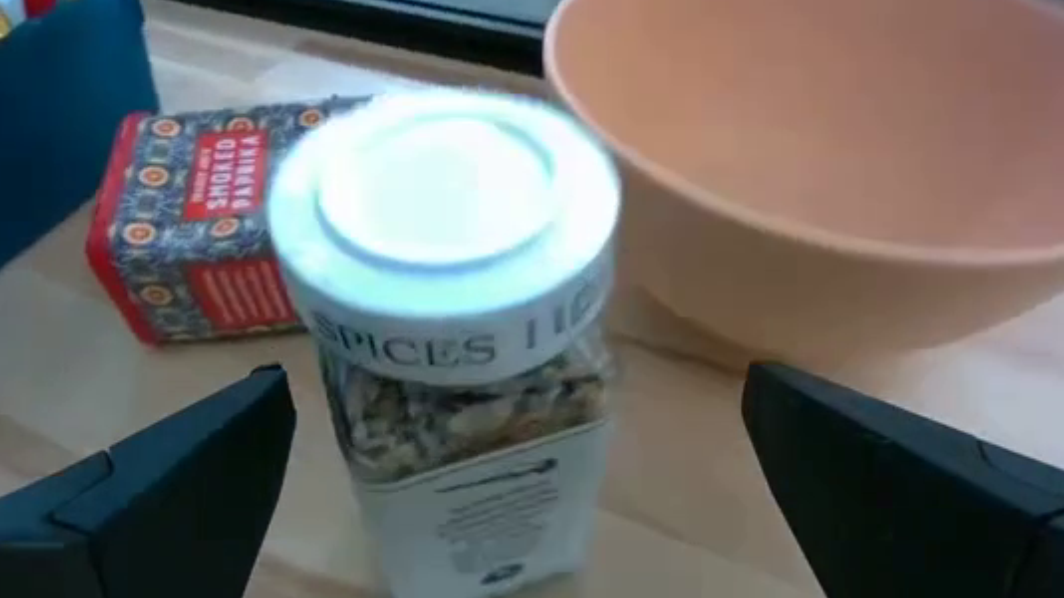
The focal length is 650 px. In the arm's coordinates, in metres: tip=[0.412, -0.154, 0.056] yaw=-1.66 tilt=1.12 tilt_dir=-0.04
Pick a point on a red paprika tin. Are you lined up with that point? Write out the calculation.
Red paprika tin: at (202, 216)
Spot straight below the gripper: (535, 400)
Gap right in the image ≈ -0.087 m
Gap up in the image ≈ 0.075 m
Image right, in the arm's axes = (cos(yaw), sin(yaw)) = (cos(-1.66), sin(-1.66)) = (-0.089, -0.996)
Image up, in the arm's axes = (-sin(yaw), cos(yaw)) = (0.996, -0.089)
Move = gap right * image right + gap up * image up = -0.087 * (-0.089, -0.996) + 0.075 * (0.996, -0.089) = (0.082, 0.080) m
Target = tip + move = (0.412, -0.154) + (0.082, 0.080) = (0.494, -0.074) m
Distance to move = sqrt(0.082^2 + 0.080^2) = 0.115 m
Lined up (within 0.02 m)? 0.115 >= 0.02, so no
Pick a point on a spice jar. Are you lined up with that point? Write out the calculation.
Spice jar: at (449, 355)
Spot straight below the gripper: (535, 400)
Gap right in the image ≈ -0.011 m
Gap up in the image ≈ -0.017 m (as if seen from straight overhead; perspective puts the point's pixel above the landing spot)
Image right, in the arm's axes = (cos(yaw), sin(yaw)) = (cos(-1.66), sin(-1.66)) = (-0.089, -0.996)
Image up, in the arm's axes = (-sin(yaw), cos(yaw)) = (0.996, -0.089)
Move = gap right * image right + gap up * image up = -0.011 * (-0.089, -0.996) + (-0.017) * (0.996, -0.089) = (-0.016, 0.012) m
Target = tip + move = (0.412, -0.154) + (-0.016, 0.012) = (0.396, -0.142) m
Distance to move = sqrt((-0.016)^2 + 0.012^2) = 0.02000 m
Lined up (within 0.02 m)? 0.02000 >= 0.02, so no
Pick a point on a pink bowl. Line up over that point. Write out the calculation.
Pink bowl: at (837, 116)
Spot straight below the gripper: (535, 400)
Gap right in the image ≈ 0.108 m
Gap up in the image ≈ 0.129 m
Image right, in the arm's axes = (cos(yaw), sin(yaw)) = (cos(-1.66), sin(-1.66)) = (-0.089, -0.996)
Image up, in the arm's axes = (-sin(yaw), cos(yaw)) = (0.996, -0.089)
Move = gap right * image right + gap up * image up = 0.108 * (-0.089, -0.996) + 0.129 * (0.996, -0.089) = (0.119, -0.119) m
Target = tip + move = (0.412, -0.154) + (0.119, -0.119) = (0.531, -0.273) m
Distance to move = sqrt(0.119^2 + (-0.119)^2) = 0.168 m
Lined up before the move (within 0.02 m)? 0.168 >= 0.02, so no
